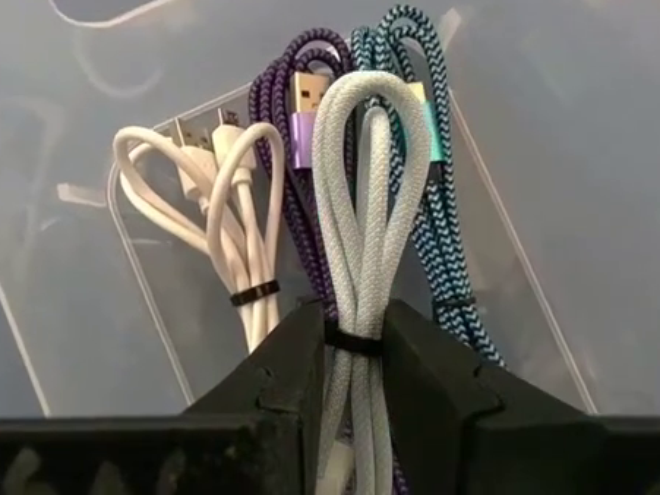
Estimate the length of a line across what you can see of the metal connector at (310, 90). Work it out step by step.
True size ≈ 1.1 cm
Endpoints: (310, 73), (310, 110)
Size in pixels = 110 - 73 = 37 px
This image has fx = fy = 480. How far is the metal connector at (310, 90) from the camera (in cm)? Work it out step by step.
Distance = focal length * true size / size in pixels = 480 * 1.1 / 37 = 14.3 cm
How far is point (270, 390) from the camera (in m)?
0.064
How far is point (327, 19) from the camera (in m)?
0.173
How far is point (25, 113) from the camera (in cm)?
17.5
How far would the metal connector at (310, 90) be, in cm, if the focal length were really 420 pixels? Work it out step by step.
Distance = focal length * true size / size in pixels = 420 * 1.1 / 37 = 12.5 cm
